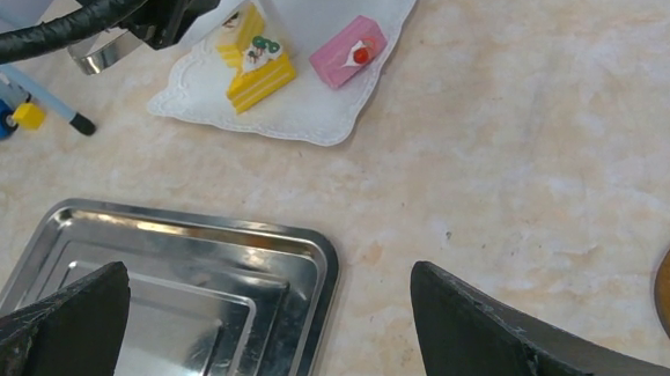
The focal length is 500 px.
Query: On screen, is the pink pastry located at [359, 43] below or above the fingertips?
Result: above
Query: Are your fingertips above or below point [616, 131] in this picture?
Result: below
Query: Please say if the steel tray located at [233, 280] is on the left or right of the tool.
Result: left
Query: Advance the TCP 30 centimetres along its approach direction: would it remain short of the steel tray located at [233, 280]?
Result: no
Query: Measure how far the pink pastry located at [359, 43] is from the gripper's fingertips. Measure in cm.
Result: 35.2 centimetres
